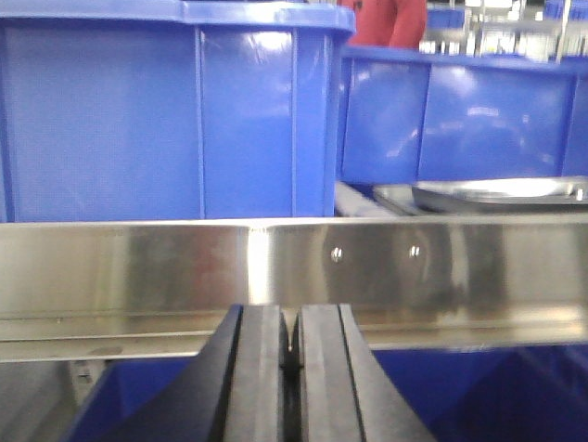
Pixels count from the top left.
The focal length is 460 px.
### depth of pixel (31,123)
32.7 cm.

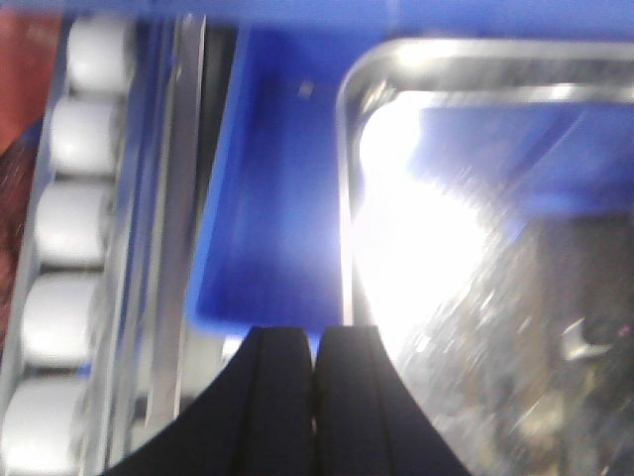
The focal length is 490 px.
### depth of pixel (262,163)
78.0 cm.

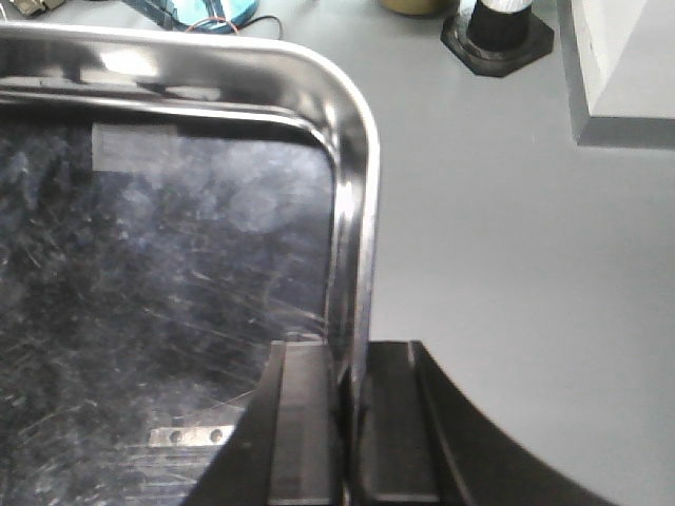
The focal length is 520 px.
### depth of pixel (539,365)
114.4 cm.

